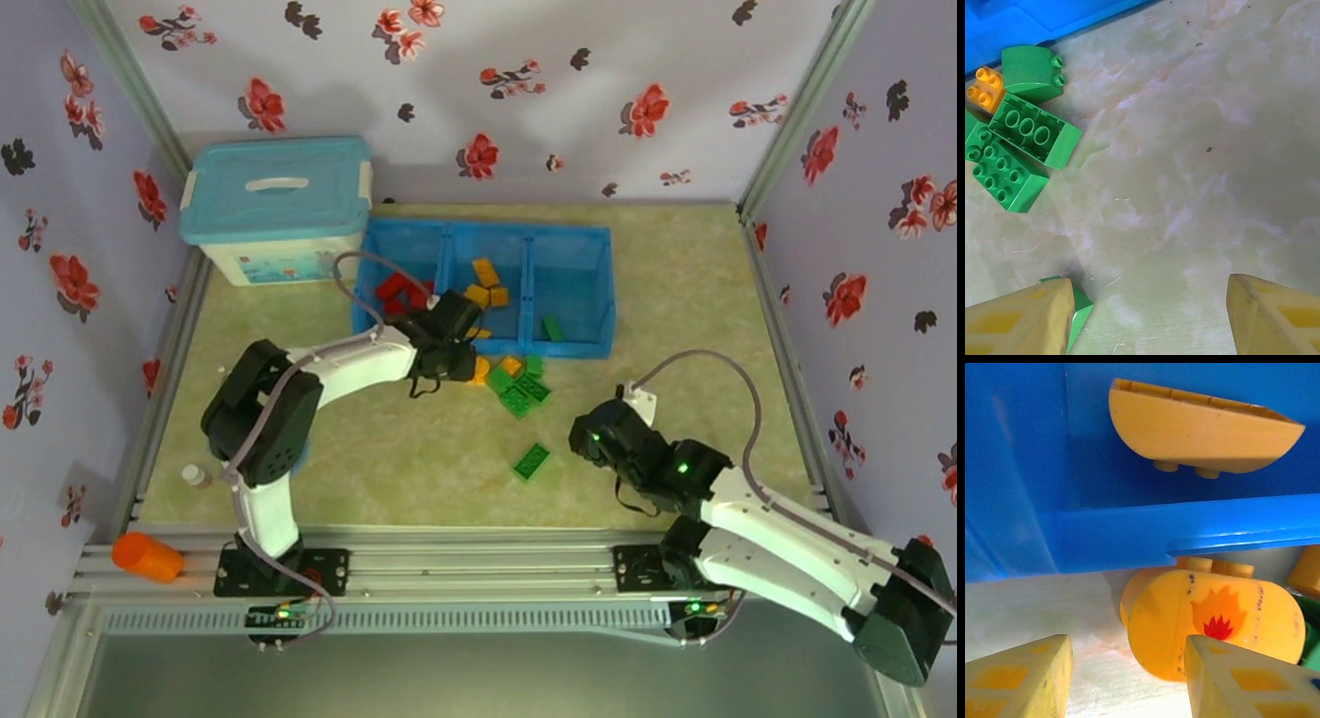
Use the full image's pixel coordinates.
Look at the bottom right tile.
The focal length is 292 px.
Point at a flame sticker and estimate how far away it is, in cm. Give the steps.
Position in the image: (1213, 622)
Endpoints: (1208, 594), (1229, 638)
Size in pixels = √((1229 - 1208)² + (638 - 594)²) = 49 px
Real size ≈ 1.7 cm
Distance = focal length × real size / size in pixels = 292 × 1.7 / 49 = 10.1 cm
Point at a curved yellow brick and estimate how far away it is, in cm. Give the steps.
Position in the image: (1206, 432)
Endpoints: (1111, 418), (1285, 453)
Size in pixels = √((1285 - 1111)² + (453 - 418)²) = 177 px
Real size ≈ 5.9 cm
Distance = focal length × real size / size in pixels = 292 × 5.9 / 177 = 9.7 cm
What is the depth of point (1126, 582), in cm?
12.7
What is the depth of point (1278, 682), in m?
0.064
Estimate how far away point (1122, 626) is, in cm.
12.7
